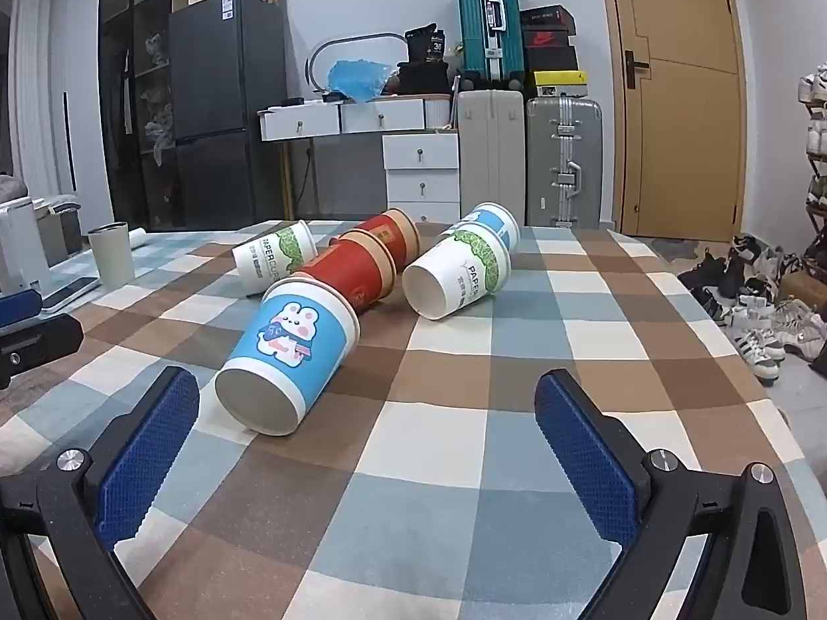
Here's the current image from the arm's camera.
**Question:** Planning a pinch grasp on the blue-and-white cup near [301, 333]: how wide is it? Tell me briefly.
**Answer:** My estimate is 5.8 centimetres.

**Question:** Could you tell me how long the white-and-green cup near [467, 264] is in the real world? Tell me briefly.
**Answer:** Roughly 11.0 centimetres.

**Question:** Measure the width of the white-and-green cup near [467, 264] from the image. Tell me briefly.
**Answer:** Maybe 6.5 centimetres.

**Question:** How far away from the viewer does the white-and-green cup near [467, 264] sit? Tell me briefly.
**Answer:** The camera is 36.5 centimetres from the white-and-green cup near [467, 264].

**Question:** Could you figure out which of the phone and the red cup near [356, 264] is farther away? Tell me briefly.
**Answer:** It's the phone.

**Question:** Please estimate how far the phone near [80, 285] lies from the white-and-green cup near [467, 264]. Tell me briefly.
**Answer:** The distance is about 99.8 centimetres.

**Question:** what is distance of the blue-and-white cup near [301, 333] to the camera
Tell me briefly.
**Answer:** The blue-and-white cup near [301, 333] sits about 23.7 centimetres away.

